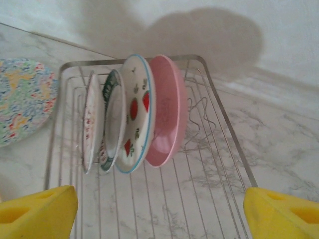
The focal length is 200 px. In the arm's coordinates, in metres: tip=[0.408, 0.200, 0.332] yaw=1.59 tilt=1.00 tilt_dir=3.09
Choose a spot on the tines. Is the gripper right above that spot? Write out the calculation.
Tines: pixel (199, 117)
Spot straight below the gripper: (144, 231)
Gap right in the picture ≈ 0.127 m
Gap up in the picture ≈ 0.251 m
Picture right, in the arm's axes = (cos(yaw), sin(yaw)) = (cos(1.59), sin(1.59)) = (-0.019, 1.000)
Picture up, in the arm's axes = (-sin(yaw), cos(yaw)) = (-1.000, -0.019)
Move = gap right * picture right + gap up * picture up = 0.127 * (-0.019, 1.000) + 0.251 * (-1.000, -0.019) = (-0.253, 0.122) m
Goal = tip + move = (0.408, 0.200) + (-0.253, 0.122) = (0.155, 0.322) m
Length of the move = sqrt((-0.253)^2 + 0.122^2) = 0.281 m
Lined up (within 0.02 m)? 0.281 >= 0.02, so no
